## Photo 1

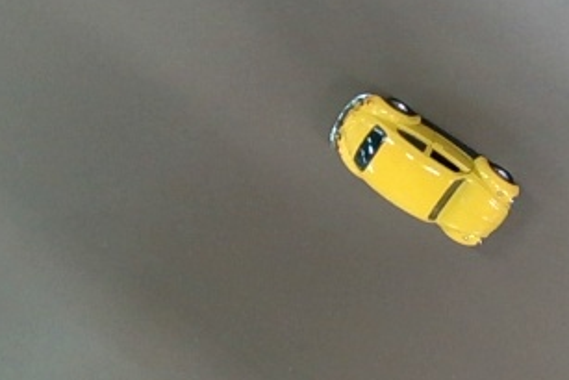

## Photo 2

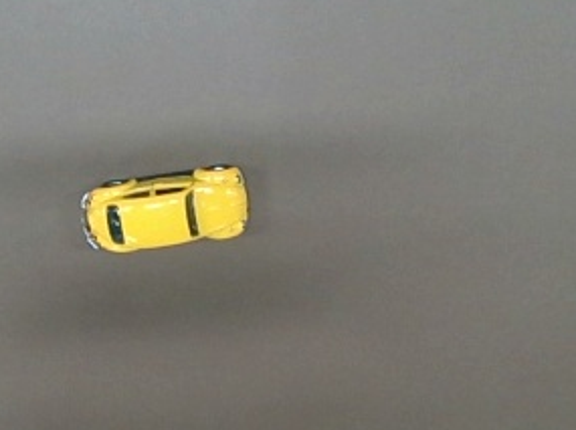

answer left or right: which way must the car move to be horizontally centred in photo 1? left
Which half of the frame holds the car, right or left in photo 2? left
